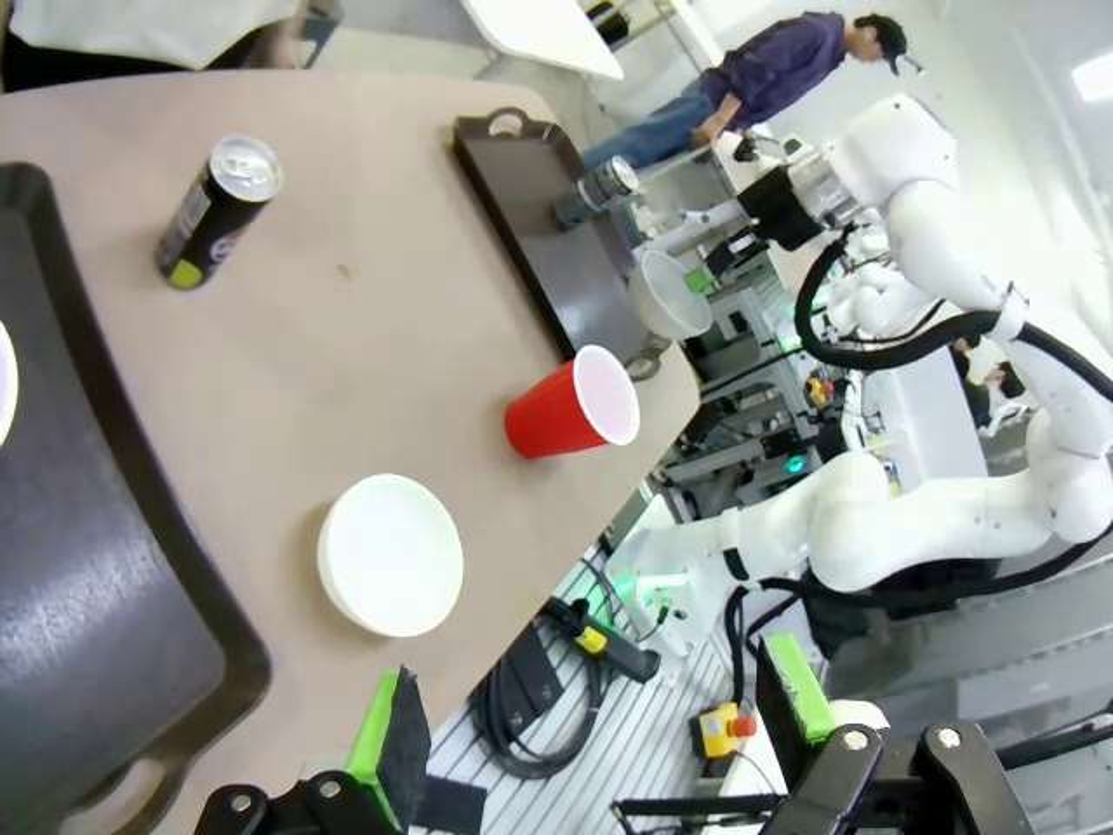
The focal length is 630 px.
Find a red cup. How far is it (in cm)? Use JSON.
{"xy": [581, 407], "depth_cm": 54.2}
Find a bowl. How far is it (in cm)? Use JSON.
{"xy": [388, 547], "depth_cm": 41.8}
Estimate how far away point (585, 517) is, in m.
0.675
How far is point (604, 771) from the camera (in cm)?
77.2
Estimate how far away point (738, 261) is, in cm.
67.0
